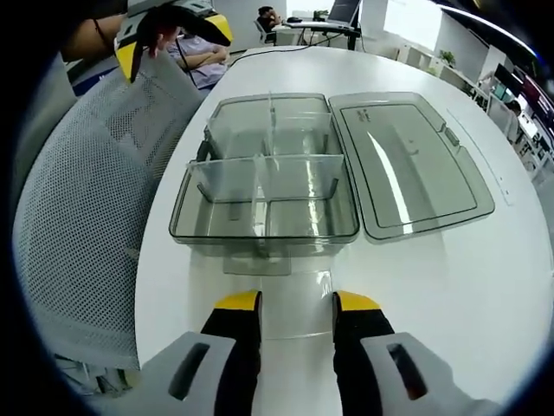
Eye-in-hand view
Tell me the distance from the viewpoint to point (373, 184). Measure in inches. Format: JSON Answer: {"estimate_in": 4.9}
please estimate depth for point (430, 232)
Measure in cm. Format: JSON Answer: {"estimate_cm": 9.4}
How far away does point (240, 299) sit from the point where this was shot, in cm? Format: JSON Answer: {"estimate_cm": 8.7}
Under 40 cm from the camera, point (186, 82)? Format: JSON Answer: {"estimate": true}
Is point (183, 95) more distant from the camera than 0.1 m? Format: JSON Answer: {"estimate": true}
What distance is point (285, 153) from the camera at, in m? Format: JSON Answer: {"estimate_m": 0.186}
